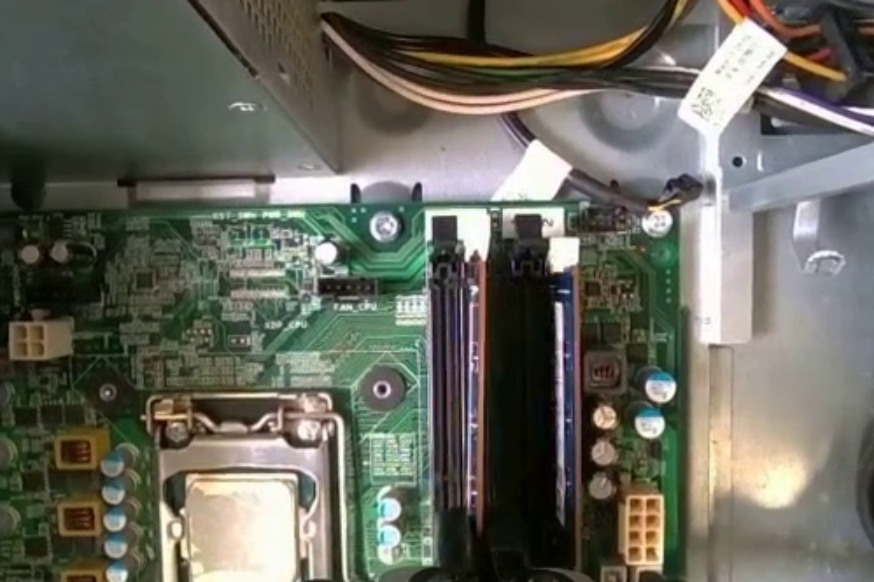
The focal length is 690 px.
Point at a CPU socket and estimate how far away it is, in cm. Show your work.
Position in the image: (253, 516)
Edges: (160, 515), (345, 500)
Size in pixels = sqrt((345 - 160)^2 + (515 - 500)^2) = 186 px
Actual size: about 5.0 cm
Distance = focal length * actual size / size in pixels = 690 * 5.0 / 186 = 18.5 cm
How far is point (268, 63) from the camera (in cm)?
11.0
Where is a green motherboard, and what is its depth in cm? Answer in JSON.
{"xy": [144, 419], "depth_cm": 18.7}
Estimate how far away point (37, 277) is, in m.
0.186
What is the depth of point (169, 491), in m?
0.184
